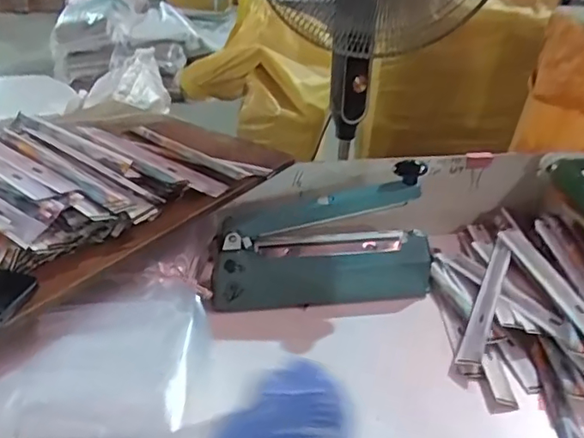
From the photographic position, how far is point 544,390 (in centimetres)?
66.0

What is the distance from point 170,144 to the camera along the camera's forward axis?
2.923 ft

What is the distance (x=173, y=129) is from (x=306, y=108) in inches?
40.76

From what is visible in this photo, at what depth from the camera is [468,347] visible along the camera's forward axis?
717 millimetres

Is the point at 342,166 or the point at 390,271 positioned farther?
the point at 342,166

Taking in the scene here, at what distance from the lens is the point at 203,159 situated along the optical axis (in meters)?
0.83

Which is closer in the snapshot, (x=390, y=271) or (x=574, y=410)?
(x=574, y=410)

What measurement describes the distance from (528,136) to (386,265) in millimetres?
527

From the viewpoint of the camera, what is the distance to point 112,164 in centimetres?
72.6

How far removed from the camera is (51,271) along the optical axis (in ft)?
1.94

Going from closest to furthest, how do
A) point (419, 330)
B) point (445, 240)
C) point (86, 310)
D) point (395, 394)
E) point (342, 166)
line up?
point (86, 310), point (395, 394), point (419, 330), point (342, 166), point (445, 240)

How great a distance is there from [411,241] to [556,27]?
1.765 feet

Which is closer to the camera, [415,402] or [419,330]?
[415,402]

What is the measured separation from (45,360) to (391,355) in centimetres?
40.8

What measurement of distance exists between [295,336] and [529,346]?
30.3 centimetres

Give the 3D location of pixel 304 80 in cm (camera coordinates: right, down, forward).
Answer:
(4.6, -51.4, 208.5)

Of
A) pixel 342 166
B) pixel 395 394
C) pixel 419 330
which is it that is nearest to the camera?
pixel 395 394

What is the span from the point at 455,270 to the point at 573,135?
46.6 cm

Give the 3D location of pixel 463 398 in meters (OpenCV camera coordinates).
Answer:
(0.207, 0.217, 0.678)

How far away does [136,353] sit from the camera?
1.894 ft

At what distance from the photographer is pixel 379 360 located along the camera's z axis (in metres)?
0.71

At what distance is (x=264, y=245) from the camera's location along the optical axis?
783 millimetres

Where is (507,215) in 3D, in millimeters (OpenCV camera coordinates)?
(377, -5, 978)
